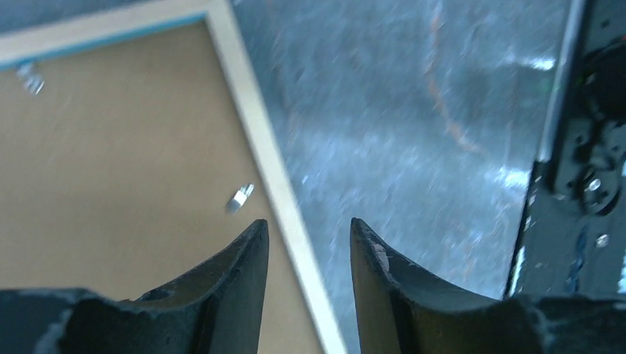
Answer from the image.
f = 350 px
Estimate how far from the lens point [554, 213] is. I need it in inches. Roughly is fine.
12in
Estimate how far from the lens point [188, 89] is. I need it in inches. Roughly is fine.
9in
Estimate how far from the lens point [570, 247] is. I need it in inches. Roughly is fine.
12in
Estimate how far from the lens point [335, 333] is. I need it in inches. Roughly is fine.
10in
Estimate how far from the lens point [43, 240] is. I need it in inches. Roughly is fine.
9in
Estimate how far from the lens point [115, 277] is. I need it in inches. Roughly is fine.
9in
